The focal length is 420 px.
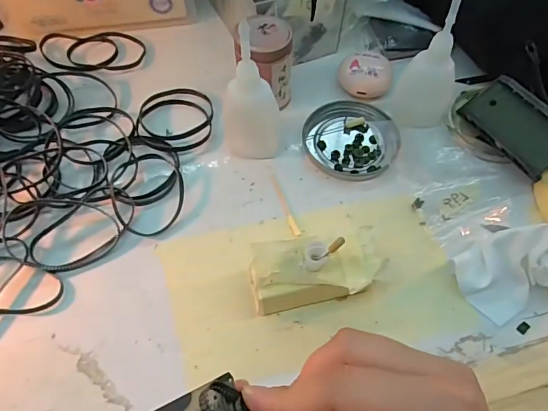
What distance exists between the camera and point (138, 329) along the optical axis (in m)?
0.28

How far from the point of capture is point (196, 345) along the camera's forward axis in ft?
0.88

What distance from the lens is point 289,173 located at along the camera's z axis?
340 mm

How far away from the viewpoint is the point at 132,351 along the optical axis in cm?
26.8

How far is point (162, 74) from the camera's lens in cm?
40.0

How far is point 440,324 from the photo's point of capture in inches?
10.57

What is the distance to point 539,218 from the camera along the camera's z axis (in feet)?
1.04

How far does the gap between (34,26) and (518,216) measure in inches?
18.23

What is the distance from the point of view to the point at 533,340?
26.3cm

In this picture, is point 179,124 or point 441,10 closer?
point 179,124

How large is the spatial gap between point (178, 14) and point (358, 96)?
19.7 centimetres

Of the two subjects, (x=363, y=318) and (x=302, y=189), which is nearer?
(x=363, y=318)

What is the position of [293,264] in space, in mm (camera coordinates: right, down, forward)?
(13, 37, 260)

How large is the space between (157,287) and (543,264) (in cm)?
26.1

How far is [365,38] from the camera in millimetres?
421

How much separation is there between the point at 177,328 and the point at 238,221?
0.09m

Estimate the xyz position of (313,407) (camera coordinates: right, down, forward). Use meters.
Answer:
(0.015, 0.075, 0.152)

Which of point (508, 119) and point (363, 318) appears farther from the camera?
point (508, 119)

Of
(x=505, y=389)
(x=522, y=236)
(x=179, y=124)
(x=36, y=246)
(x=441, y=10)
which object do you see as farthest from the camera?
(x=441, y=10)

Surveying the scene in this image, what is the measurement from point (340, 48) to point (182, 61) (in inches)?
5.94

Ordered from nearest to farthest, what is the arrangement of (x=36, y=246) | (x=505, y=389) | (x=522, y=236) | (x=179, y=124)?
(x=505, y=389) < (x=522, y=236) < (x=36, y=246) < (x=179, y=124)

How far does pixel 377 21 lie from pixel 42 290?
379 mm

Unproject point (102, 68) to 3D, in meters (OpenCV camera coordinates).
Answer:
(-0.155, -0.124, 0.406)
